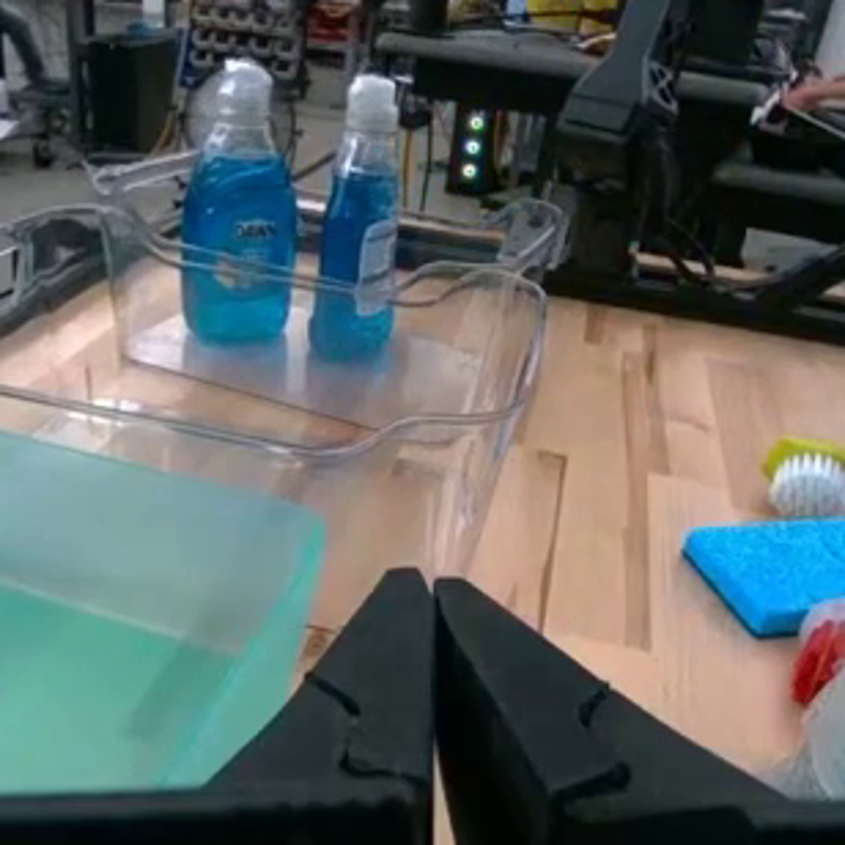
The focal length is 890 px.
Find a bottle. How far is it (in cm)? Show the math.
Pixel: (237, 215)
Opposite edges: (185, 201), (294, 201)
Apparent size = 294 - 185 = 109 px
True size ≈ 6.8 cm
Distance from the camera = focal length · true size / apparent size = 890 · 6.8 / 109 = 55.5 cm
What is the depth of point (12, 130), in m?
3.524
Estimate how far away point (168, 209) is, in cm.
59.3
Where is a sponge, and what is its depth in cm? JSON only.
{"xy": [775, 563], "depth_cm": 40.1}
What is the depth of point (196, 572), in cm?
33.4
